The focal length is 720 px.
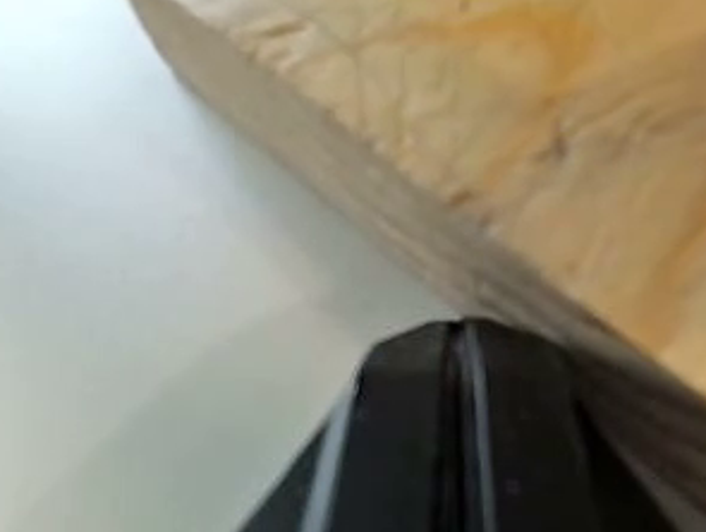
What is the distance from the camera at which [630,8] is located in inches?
3.47

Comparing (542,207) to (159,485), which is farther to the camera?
(159,485)

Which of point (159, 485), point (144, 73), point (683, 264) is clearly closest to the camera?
point (683, 264)

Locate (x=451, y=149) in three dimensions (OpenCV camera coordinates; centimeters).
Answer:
(1.1, -1.3, 8.4)

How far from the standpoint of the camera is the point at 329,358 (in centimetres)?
10.7

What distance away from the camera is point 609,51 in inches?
3.36

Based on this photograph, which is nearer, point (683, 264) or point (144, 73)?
point (683, 264)

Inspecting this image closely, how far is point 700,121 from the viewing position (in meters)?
0.08

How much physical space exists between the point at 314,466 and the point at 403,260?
0.145 feet

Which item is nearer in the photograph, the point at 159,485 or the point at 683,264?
the point at 683,264

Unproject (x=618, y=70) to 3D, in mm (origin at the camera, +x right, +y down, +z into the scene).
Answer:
(31, -23, 83)

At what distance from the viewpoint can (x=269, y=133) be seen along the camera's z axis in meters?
0.12

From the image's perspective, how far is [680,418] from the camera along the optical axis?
0.07 metres

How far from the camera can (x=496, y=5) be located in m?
0.10

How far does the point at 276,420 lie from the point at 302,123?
0.136 feet

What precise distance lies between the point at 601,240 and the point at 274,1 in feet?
0.20

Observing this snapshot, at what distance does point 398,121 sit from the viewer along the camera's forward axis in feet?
0.29

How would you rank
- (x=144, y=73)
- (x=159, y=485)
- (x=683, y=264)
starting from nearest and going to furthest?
(x=683, y=264) < (x=159, y=485) < (x=144, y=73)

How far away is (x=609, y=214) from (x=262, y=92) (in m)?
0.06

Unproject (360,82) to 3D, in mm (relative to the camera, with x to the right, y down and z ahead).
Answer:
(1, -23, 94)

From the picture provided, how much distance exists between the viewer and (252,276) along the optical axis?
12.0 cm
